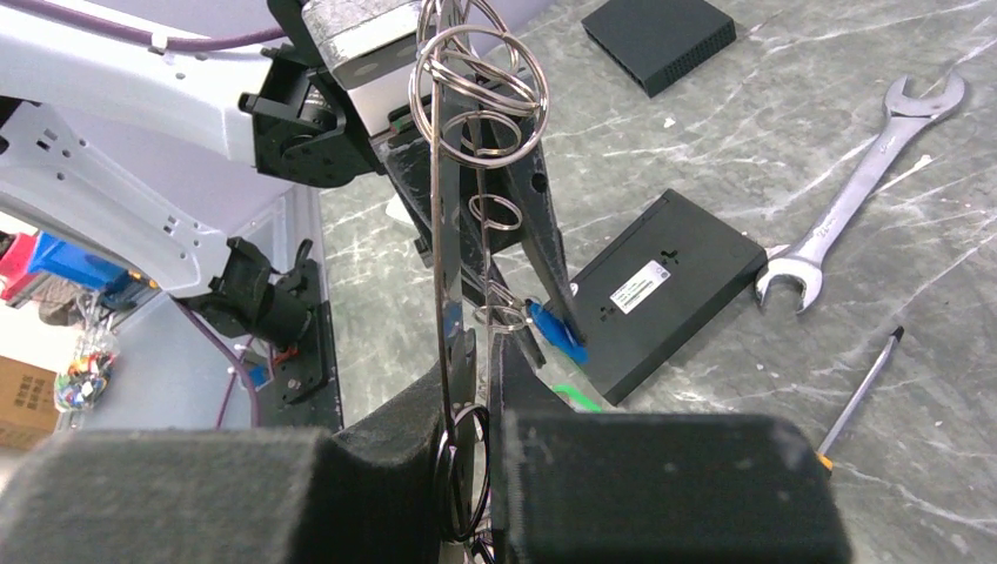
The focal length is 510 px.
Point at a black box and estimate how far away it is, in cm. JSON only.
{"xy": [669, 273], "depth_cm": 39.2}
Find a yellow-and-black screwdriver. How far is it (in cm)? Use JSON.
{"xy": [898, 334], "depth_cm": 31.8}
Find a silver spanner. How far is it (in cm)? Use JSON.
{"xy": [911, 112], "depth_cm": 37.6}
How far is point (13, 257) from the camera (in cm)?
115.7
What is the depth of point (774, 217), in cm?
39.8
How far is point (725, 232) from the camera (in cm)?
38.5
